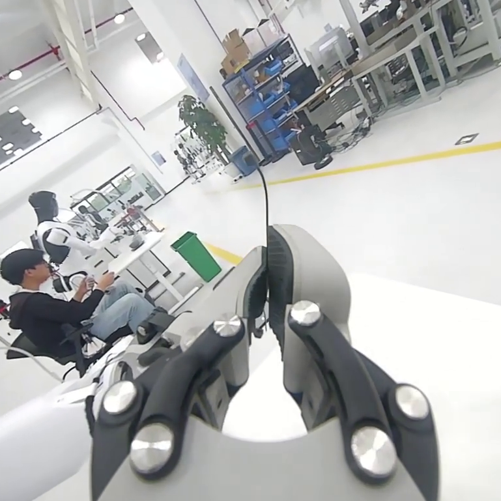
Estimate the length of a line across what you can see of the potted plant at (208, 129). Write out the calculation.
Actual size ≈ 121.0 cm
Edge pixels: (180, 100), (227, 149)
Size in pixels = √((227 − 180)² + (149 − 100)²) = 68 px
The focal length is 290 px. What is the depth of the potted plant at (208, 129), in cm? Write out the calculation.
Depth = focal length × actual size / size in pixels = 290 × 121.0 / 68 = 516.0 cm
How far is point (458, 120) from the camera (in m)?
2.414
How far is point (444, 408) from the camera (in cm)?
33.0
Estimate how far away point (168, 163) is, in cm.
633.4
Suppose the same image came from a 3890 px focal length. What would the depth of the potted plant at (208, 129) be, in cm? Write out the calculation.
Depth = focal length × actual size / size in pixels = 3890 × 121.0 / 68 = 6921.9 cm
